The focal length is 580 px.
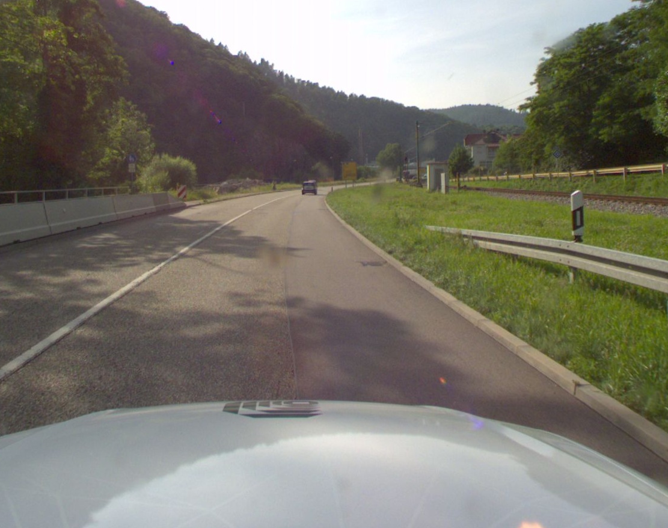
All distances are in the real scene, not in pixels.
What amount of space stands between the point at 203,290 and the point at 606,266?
5119mm

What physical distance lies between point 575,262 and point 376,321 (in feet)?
9.20

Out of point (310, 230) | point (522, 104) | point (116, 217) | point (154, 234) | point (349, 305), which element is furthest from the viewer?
point (522, 104)

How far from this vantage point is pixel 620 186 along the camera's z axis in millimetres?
35609

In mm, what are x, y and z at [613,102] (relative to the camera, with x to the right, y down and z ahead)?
(20840, -12291, 45942)

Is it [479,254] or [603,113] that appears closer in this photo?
[479,254]

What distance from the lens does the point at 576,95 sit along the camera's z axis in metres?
53.9

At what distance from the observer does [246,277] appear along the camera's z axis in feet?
31.0

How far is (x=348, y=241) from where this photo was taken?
1517 centimetres

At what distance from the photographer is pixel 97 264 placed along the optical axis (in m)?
10.8

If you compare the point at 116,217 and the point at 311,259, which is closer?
the point at 311,259

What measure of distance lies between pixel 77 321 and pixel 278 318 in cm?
225

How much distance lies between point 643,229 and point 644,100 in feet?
122

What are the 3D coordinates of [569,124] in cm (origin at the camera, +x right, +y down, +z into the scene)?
(1899, -1152, 4971)

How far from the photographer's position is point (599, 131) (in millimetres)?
46131

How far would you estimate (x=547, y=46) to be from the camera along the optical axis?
52442 mm

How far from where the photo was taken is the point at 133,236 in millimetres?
16233

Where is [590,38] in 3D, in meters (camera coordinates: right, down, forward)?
(20.62, -18.29, 48.47)

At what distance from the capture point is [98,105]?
94.0ft

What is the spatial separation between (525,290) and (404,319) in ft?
5.20

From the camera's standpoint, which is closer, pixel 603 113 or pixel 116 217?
pixel 116 217

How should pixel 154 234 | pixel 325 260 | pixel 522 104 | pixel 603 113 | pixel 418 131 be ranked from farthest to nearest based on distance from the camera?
pixel 418 131 > pixel 522 104 > pixel 603 113 > pixel 154 234 > pixel 325 260

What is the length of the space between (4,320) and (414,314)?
466 cm
